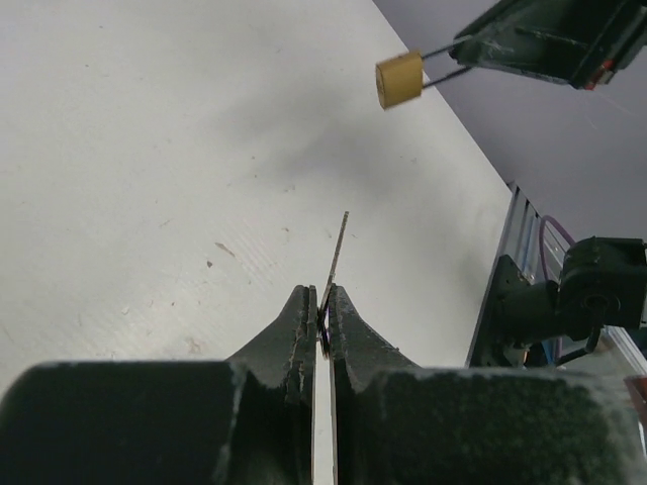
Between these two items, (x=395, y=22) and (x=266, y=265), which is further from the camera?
(x=395, y=22)

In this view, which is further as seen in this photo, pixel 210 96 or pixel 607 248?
pixel 607 248

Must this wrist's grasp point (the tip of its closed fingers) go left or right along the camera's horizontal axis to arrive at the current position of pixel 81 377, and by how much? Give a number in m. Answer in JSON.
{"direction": "left", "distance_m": 0.021}

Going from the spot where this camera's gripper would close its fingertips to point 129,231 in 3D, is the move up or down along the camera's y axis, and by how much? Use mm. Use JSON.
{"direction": "up", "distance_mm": 26}

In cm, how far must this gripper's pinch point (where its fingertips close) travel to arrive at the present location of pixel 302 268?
15.0

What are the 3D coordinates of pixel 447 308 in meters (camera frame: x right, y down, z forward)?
(0.124, 0.063, 0.399)

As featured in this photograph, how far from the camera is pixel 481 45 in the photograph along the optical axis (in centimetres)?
23.8

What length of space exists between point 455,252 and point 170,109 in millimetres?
329

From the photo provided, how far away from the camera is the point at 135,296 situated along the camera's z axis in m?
0.22

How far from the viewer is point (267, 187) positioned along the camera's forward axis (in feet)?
1.01

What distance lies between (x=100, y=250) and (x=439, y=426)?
0.736ft

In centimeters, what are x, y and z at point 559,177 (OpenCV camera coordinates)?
(38.5, -11.3, 64.2)

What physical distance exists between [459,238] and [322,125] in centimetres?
21.3

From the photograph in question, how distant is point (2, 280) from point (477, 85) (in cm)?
64.6

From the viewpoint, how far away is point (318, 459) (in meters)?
0.10

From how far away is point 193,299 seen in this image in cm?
23.6

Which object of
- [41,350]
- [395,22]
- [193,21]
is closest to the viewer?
[41,350]

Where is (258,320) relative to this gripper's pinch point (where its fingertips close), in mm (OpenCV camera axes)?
(-43, 30, 109)

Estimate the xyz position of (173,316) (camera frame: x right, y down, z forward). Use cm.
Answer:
(-8.5, 4.0, 22.4)

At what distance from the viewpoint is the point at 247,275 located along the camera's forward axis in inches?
10.48

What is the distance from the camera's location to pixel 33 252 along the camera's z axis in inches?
7.60

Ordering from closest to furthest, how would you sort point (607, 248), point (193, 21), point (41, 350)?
1. point (41, 350)
2. point (193, 21)
3. point (607, 248)

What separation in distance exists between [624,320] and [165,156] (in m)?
0.42

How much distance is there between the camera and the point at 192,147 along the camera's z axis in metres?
0.28

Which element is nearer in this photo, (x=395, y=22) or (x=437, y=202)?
(x=437, y=202)

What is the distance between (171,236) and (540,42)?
0.26 m

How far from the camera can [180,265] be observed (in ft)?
0.78
